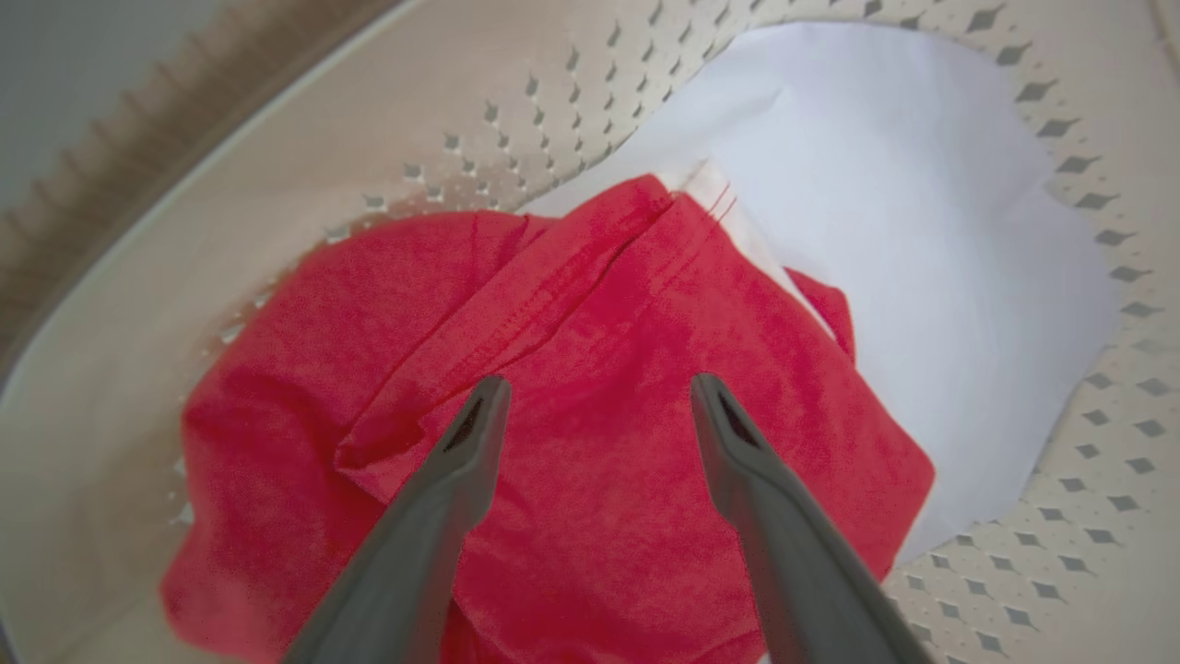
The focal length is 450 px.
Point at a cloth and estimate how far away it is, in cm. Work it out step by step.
Position in the image: (858, 125)
Edge pixels: (696, 75), (1057, 416)
Apparent span = sqrt((1057 - 696)^2 + (416 - 75)^2) = 497 px
Real span: about 17.9 cm
Depth = focal length * real span / apparent span = 450 * 17.9 / 497 = 16.2 cm
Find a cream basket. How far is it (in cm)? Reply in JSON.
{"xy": [334, 112], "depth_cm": 10.0}
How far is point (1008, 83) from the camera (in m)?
0.128
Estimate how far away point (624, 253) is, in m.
0.160
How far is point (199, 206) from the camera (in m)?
0.096
